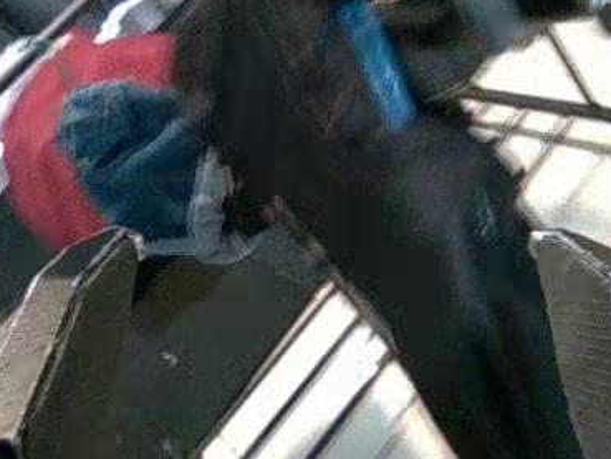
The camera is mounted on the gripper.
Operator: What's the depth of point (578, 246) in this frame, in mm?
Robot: The estimated depth of point (578, 246) from the camera is 102 mm.
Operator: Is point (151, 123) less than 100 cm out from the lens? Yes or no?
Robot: Yes.
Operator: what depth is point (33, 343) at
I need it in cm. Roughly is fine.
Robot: Seen from the camera, point (33, 343) lies at a depth of 8 cm.
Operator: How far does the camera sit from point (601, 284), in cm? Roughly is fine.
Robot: In camera coordinates, point (601, 284) has a depth of 9 cm.
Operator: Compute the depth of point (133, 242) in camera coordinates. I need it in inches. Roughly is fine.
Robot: The estimated depth of point (133, 242) from the camera is 4 in.
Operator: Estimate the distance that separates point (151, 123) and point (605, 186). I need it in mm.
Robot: Taking depth into account, point (151, 123) and point (605, 186) are 800 mm apart.
